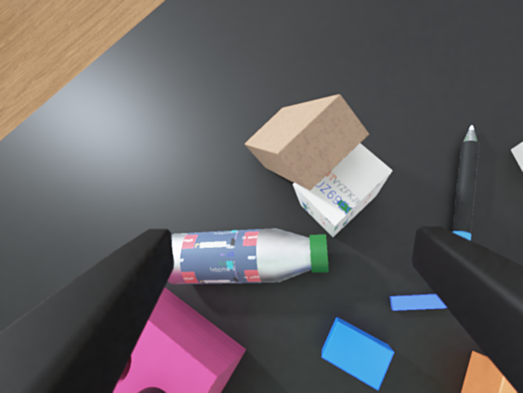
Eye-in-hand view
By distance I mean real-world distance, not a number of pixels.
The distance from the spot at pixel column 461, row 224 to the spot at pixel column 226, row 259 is 18.7 cm.
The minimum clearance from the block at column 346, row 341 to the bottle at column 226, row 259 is 3.7 cm.
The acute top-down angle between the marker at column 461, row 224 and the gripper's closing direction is 77 deg.
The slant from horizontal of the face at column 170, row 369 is 0 deg.
